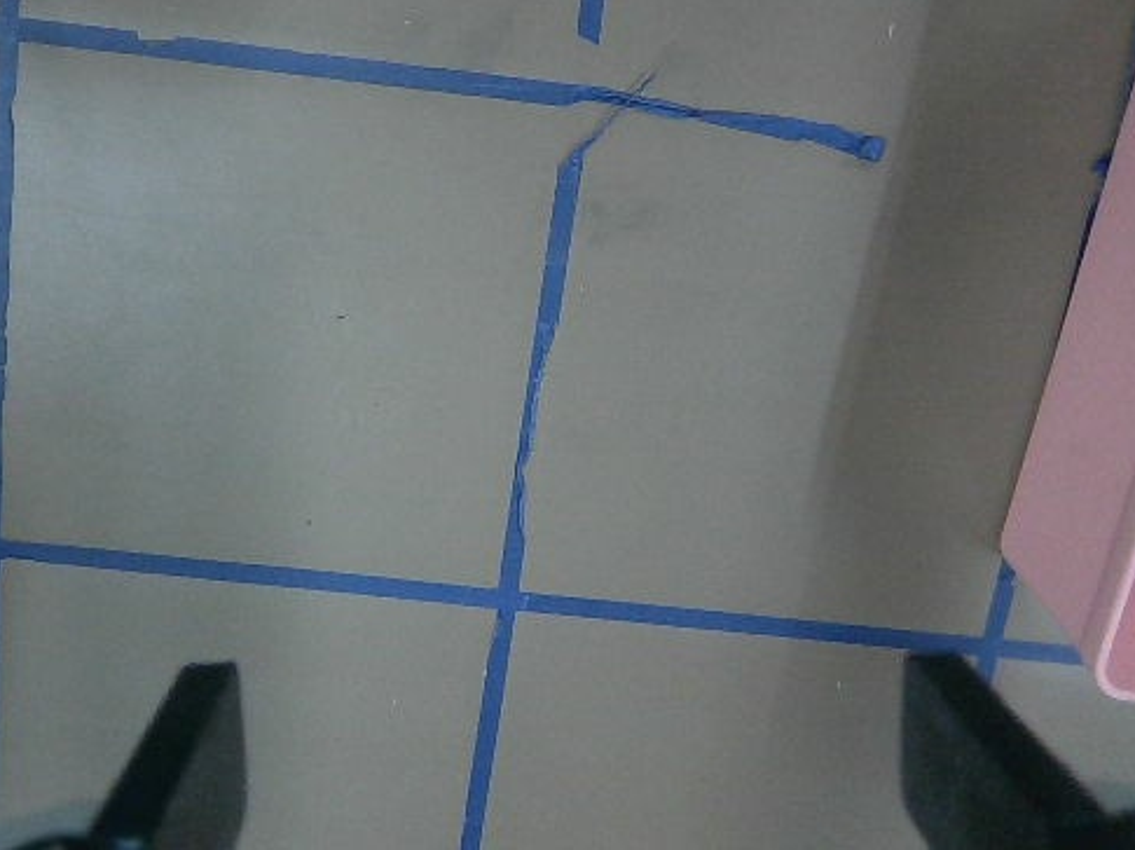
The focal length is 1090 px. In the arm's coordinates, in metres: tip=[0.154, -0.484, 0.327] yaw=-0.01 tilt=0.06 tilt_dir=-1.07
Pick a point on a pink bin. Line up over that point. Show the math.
Pink bin: pixel (1117, 532)
Spot straight below the gripper: (497, 311)
Error right in the image: about 0.233 m
Error up in the image: about -0.078 m
Image right, in the arm's axes = (cos(yaw), sin(yaw)) = (cos(-0.01), sin(-0.01)) = (1.000, -0.010)
Image up, in the arm's axes = (-sin(yaw), cos(yaw)) = (0.010, 1.000)
Move = error right * image right + error up * image up = 0.233 * (1.000, -0.010) + (-0.078) * (0.010, 1.000) = (0.232, -0.080) m
Goal = tip + move = (0.154, -0.484) + (0.232, -0.080) = (0.386, -0.564) m
Distance to move = sqrt(0.232^2 + (-0.080)^2) = 0.245 m
Already lined up (within 0.02 m)? 0.245 >= 0.02, so no
